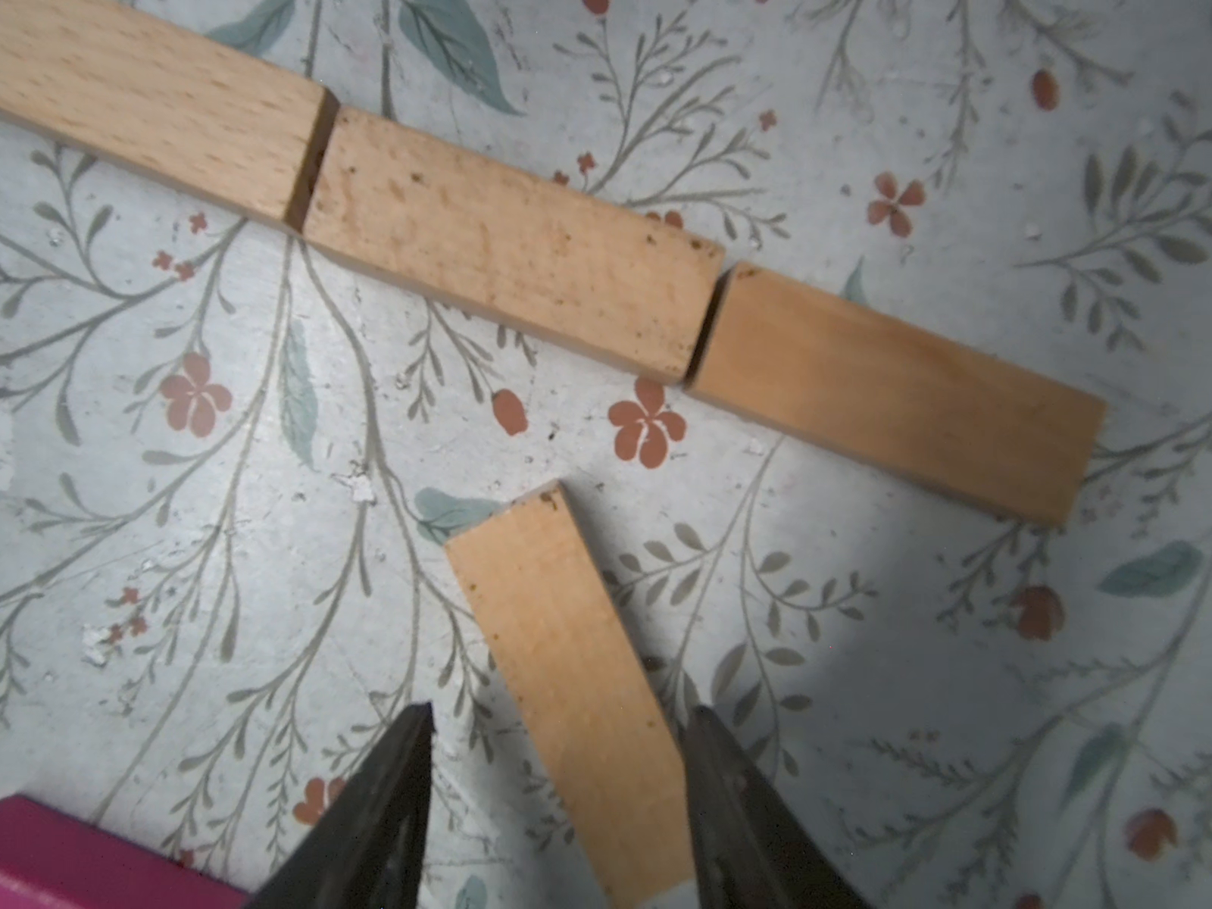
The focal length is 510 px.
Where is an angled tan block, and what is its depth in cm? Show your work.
Position in the image: (819, 367)
Opposite edges: (712, 326), (1084, 468)
Size in the image = √((1084 − 712)² + (468 − 326)²) = 398 px
True size ≈ 7.6 cm
Distance = focal length × true size / size in the image = 510 × 7.6 / 398 = 9.7 cm
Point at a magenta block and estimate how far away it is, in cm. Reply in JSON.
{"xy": [21, 857], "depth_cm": 10.0}
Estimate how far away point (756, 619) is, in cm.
11.1
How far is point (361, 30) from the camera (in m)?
0.108
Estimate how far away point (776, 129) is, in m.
0.109
